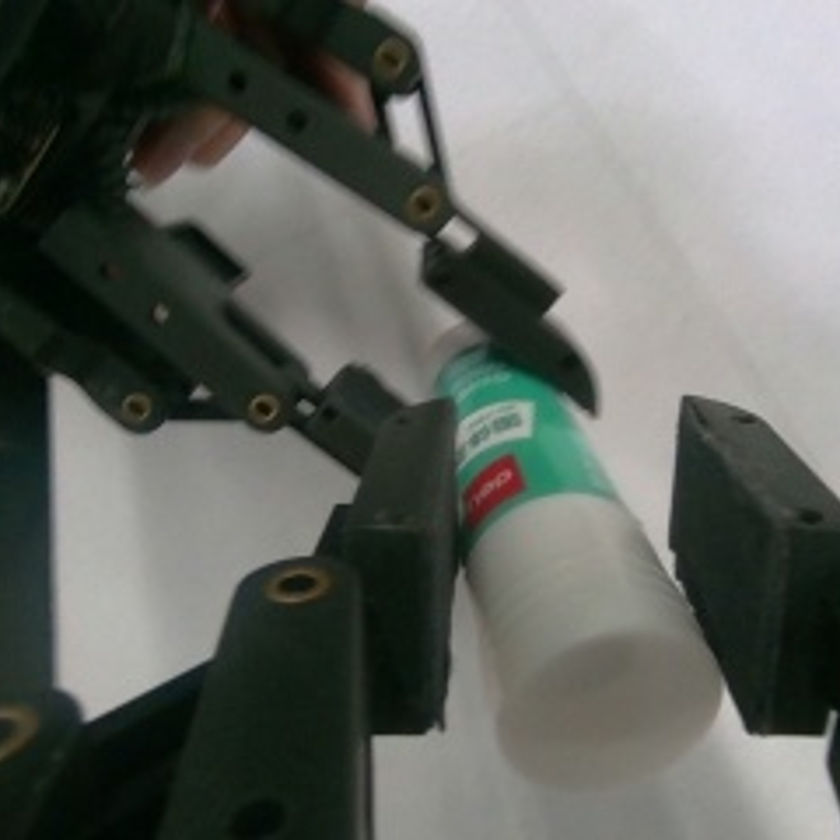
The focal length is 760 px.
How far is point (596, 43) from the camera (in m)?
0.246
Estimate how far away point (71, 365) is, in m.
0.126
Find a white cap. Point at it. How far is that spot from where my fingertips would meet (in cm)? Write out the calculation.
Where the fingertips would meet: pixel (558, 477), depth ≈ 11.2 cm
White cap: pixel (593, 645), depth ≈ 7.4 cm
Forward = object depth - fingertip depth = 7.4 - 11.2 = -3.8 cm
Right of the fingertips ≈ 0.0 cm
Down from the fingertips ≈ 1.4 cm
Distance = sqrt(forward^2 + right^2 + down^2) = sqrt((-3.8)^2 + 0.0^2 + 1.4^2) = 4.0 cm
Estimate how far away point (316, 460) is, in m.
0.211
